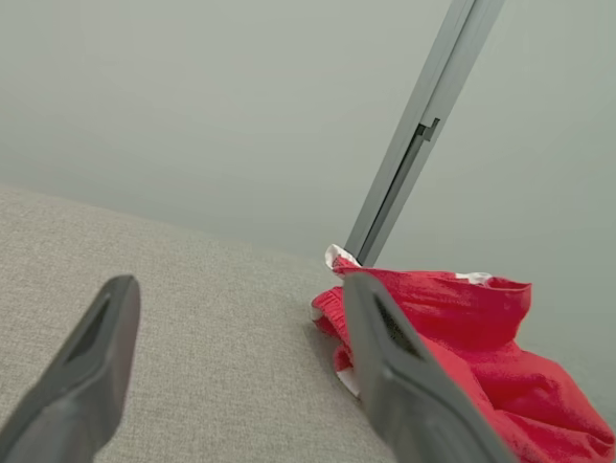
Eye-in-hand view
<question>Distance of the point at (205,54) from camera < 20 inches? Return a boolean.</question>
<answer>false</answer>
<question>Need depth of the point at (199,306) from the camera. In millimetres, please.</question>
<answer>approximately 351 millimetres</answer>
